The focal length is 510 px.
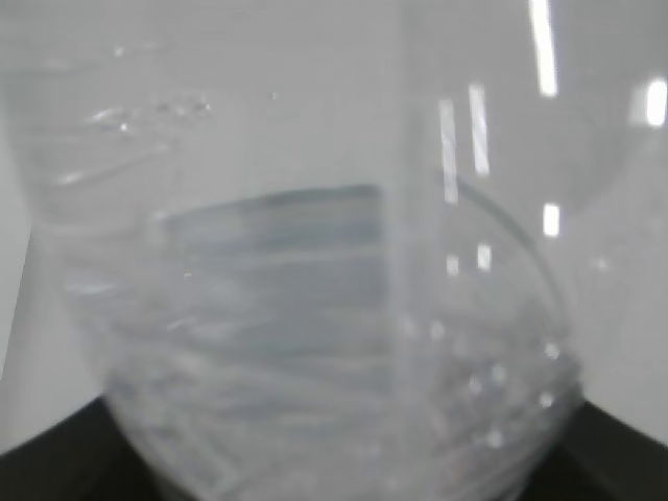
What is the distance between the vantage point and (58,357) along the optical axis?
43.1 cm

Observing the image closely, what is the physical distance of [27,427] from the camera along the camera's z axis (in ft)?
1.339

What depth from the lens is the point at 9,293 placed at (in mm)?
434

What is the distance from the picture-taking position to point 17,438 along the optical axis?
0.405 meters

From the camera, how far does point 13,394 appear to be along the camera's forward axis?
419 mm

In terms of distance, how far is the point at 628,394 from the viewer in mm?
290

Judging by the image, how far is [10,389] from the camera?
1.381 feet
